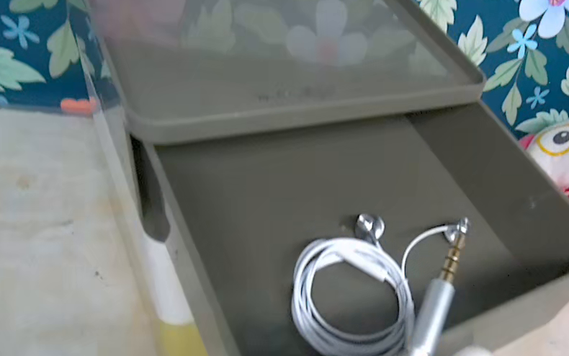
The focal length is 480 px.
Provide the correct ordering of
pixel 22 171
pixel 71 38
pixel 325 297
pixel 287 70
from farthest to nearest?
pixel 71 38 > pixel 22 171 > pixel 287 70 > pixel 325 297

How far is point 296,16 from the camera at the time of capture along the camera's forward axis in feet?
1.028

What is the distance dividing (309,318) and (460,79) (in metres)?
0.158

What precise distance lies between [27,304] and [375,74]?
1.003ft

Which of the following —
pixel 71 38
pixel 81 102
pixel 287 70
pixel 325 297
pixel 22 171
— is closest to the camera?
pixel 325 297

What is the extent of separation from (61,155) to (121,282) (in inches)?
6.14

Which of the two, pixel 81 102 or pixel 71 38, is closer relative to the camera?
pixel 71 38

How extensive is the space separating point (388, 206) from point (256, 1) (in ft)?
0.455

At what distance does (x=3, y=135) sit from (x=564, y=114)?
2.135 feet

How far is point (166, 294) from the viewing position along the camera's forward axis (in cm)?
29.7

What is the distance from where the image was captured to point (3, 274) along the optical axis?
1.364 ft

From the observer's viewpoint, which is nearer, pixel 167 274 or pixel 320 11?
pixel 167 274

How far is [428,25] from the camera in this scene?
0.323m

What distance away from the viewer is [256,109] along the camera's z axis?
0.238m

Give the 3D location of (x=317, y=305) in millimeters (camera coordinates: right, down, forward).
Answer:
(17, 60, 236)

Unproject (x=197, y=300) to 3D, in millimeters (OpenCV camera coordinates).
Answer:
(-33, 46, 197)

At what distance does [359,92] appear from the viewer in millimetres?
258

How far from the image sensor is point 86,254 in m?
0.438

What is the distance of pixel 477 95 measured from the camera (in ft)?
0.907

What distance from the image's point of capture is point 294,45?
0.949 feet

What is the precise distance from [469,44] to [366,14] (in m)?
0.294

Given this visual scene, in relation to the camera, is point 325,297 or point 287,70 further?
point 287,70

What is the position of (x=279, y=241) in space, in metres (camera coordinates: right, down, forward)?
(-0.001, 0.033, 0.260)
